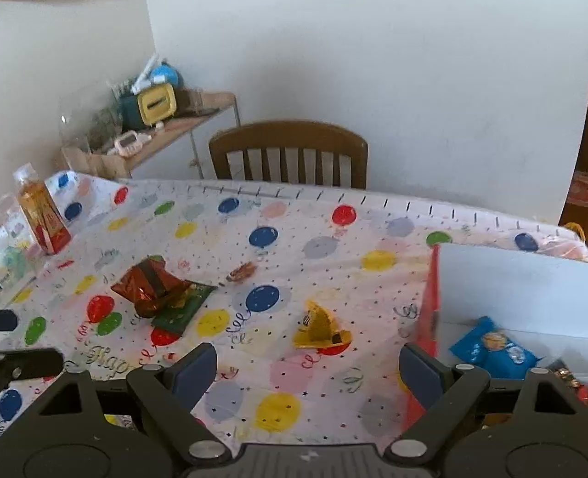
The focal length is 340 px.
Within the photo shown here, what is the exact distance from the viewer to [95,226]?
608 millimetres

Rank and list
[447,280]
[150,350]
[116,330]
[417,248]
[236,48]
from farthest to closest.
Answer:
[236,48] → [417,248] → [116,330] → [150,350] → [447,280]

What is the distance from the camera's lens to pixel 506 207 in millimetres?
1083

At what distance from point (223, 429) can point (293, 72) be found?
1105 mm

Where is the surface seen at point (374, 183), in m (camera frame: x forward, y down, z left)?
(1.231, -0.208, -0.294)

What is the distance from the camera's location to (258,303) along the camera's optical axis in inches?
15.65

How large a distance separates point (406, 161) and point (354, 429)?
3.402ft

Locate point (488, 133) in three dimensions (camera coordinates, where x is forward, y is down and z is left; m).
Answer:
(0.963, -0.359, -0.630)

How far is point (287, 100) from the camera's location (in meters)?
1.16

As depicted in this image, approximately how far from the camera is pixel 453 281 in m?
0.30

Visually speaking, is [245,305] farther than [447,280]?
Yes

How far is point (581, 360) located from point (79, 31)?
1.41 meters

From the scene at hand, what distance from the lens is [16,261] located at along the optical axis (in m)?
0.45

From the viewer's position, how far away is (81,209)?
664 mm

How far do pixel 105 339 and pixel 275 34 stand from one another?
105.6cm

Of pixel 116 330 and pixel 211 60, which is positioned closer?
pixel 116 330

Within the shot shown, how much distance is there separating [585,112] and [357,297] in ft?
3.52

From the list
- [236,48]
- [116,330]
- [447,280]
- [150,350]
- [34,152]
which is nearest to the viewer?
[447,280]

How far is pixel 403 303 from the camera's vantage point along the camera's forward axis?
370 millimetres

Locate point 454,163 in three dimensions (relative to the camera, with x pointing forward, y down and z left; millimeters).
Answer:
(1072, -268, -546)

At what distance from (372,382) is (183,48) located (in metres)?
1.32

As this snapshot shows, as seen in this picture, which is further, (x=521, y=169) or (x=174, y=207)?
(x=521, y=169)

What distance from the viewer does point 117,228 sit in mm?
589
